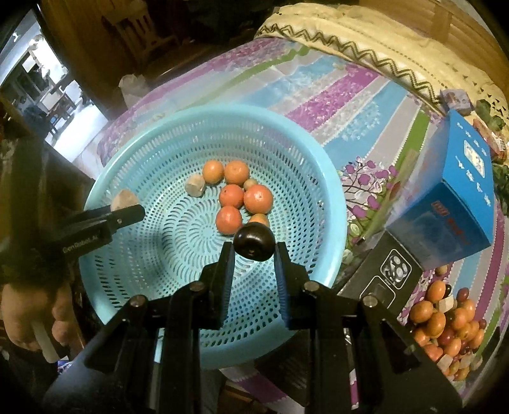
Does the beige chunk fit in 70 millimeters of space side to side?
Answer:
Yes.
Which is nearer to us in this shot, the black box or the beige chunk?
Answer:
The black box.
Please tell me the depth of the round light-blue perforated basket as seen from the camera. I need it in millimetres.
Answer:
Roughly 224 millimeters.
